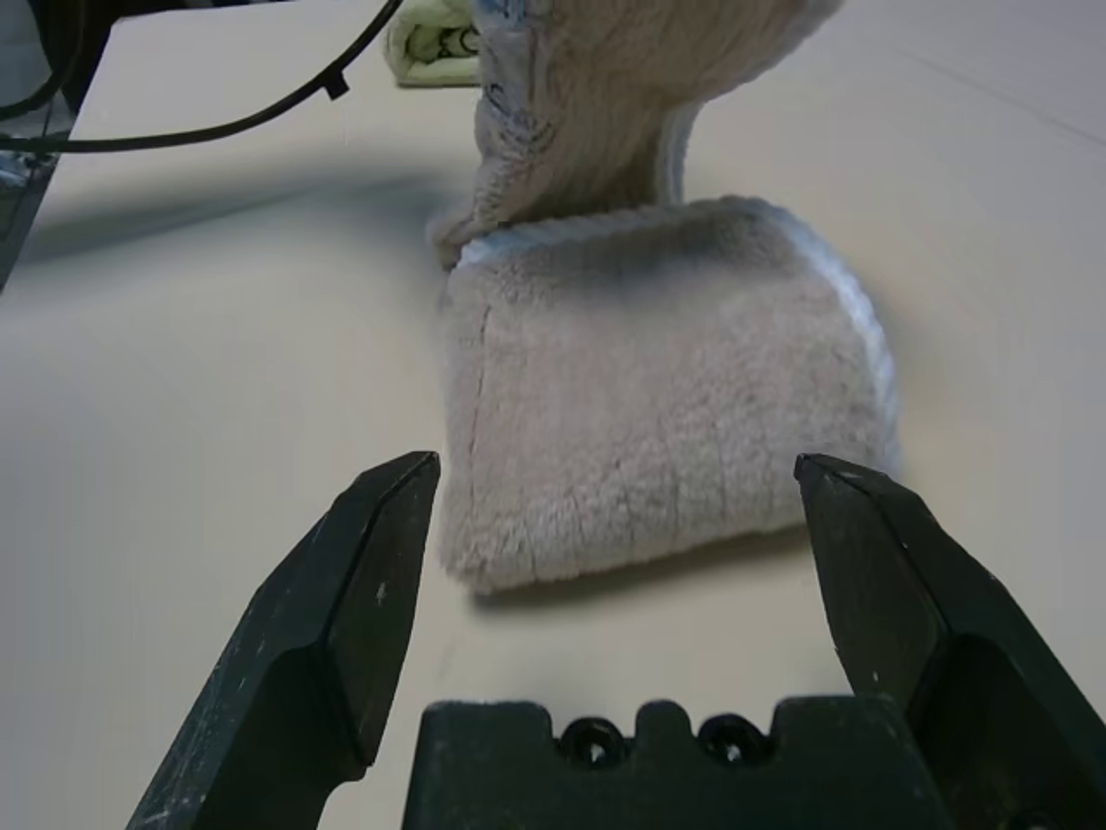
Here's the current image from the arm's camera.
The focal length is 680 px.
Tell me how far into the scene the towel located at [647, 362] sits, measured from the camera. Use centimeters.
20.3 cm
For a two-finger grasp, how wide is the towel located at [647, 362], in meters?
0.128 m
